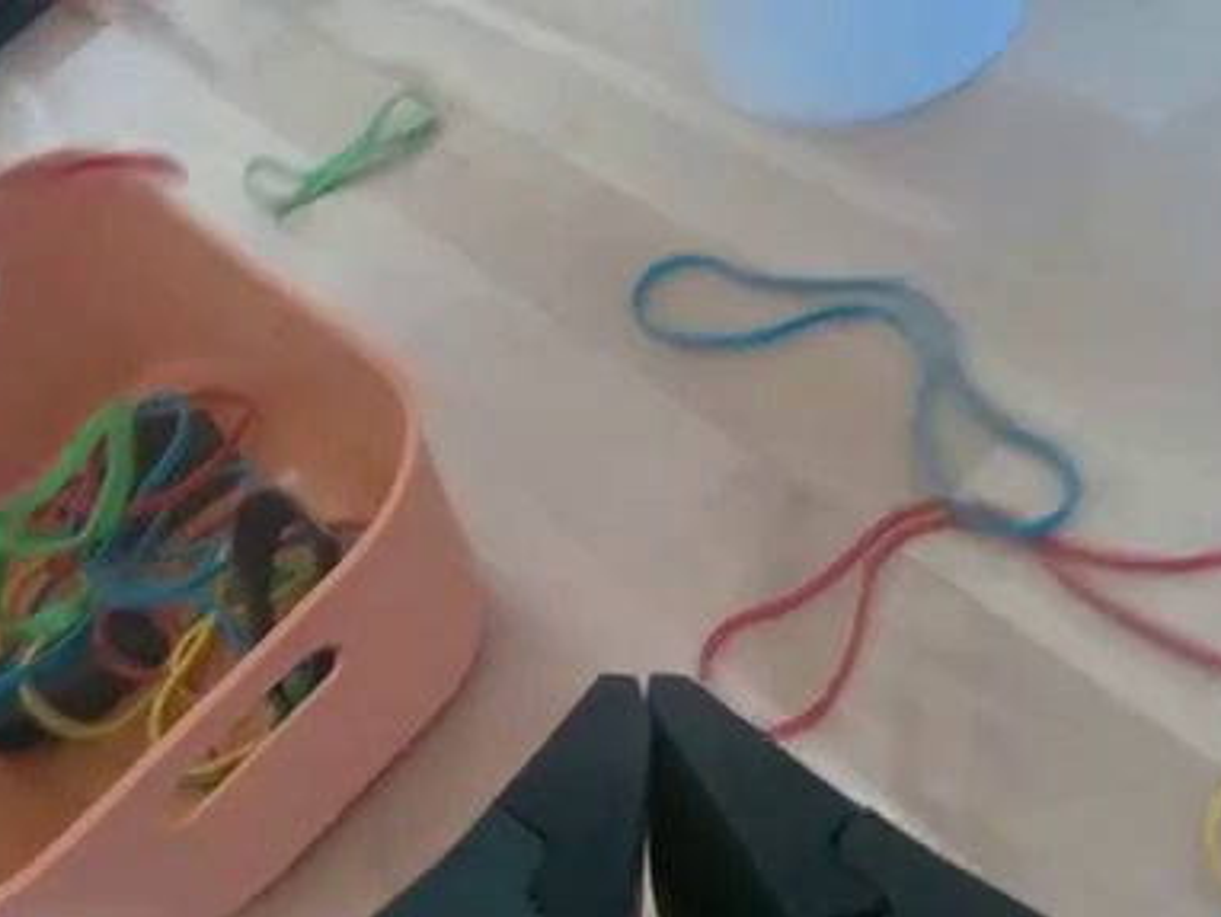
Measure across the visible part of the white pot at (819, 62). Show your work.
Real size ≈ 8.7 cm
Opposite edges: (711, 62), (986, 62)
Apparent size = 986 − 711 = 275 px
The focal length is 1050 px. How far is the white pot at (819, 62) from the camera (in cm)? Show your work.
Depth = focal length × real size ÷ apparent size = 1050 × 8.7 ÷ 275 = 33.2 cm
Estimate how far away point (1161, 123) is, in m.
0.28
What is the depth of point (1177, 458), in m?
0.23
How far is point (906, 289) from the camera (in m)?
0.28
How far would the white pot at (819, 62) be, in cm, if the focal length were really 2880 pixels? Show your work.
Depth = focal length × real size ÷ apparent size = 2880 × 8.7 ÷ 275 = 91.1 cm
